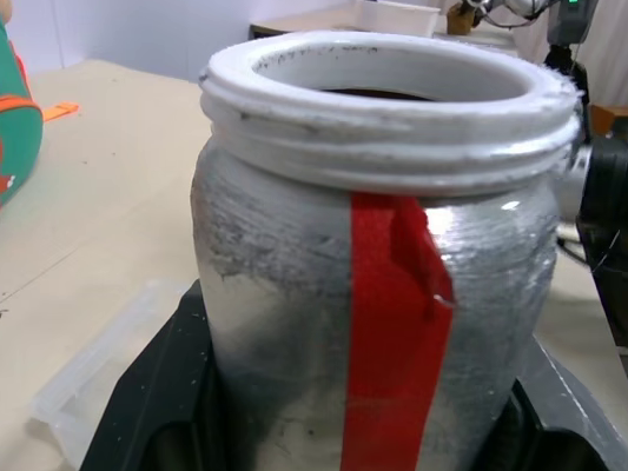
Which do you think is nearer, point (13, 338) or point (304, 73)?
point (304, 73)

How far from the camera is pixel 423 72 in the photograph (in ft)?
0.225

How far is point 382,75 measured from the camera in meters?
0.070

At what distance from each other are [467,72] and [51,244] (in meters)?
0.354

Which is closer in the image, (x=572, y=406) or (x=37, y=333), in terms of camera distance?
(x=572, y=406)

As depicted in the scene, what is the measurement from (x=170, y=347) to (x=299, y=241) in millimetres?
28

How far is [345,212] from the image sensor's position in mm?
53

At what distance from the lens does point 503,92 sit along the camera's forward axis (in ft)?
0.208

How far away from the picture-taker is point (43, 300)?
0.292m

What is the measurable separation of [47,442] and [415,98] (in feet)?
0.756

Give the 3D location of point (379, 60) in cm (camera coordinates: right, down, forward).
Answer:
(1.0, -2.6, 6.9)

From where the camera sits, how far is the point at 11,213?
0.367 metres

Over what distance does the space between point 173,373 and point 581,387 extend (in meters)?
0.056

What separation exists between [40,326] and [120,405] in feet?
0.846

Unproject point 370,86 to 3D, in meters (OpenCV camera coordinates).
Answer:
(0.008, -0.022, 0.070)

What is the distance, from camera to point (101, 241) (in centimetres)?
35.4

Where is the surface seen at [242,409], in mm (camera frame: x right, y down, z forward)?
(-10, 24, 62)

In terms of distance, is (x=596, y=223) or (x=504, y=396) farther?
(x=596, y=223)

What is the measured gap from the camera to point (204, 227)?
0.059 m

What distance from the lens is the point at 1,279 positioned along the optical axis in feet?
0.993

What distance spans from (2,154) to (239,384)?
36.3 cm
